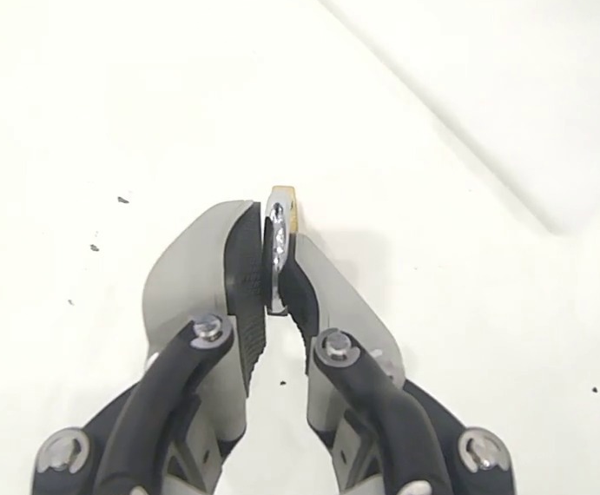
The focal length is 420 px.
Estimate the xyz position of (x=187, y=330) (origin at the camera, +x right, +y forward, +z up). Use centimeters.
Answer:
(-2.4, 8.7, -1.8)

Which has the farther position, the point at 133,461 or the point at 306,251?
the point at 306,251

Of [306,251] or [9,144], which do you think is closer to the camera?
[306,251]

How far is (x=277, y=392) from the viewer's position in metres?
0.174

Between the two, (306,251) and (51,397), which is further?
(51,397)

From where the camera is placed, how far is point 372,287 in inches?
6.84

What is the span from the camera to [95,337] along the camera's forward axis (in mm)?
171

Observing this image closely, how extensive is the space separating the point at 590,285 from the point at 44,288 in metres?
0.232

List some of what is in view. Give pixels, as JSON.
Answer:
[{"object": "small padlock", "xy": [284, 205]}]

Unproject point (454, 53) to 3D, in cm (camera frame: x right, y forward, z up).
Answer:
(6.4, 17.1, 8.0)

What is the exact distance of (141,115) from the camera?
170mm

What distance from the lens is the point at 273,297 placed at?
11.7 centimetres

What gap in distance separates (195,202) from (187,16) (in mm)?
78

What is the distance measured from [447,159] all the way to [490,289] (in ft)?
0.187

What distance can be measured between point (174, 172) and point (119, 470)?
0.129m

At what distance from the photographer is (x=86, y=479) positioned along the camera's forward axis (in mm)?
66

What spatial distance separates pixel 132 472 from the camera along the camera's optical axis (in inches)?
2.45

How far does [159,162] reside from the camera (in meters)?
0.171
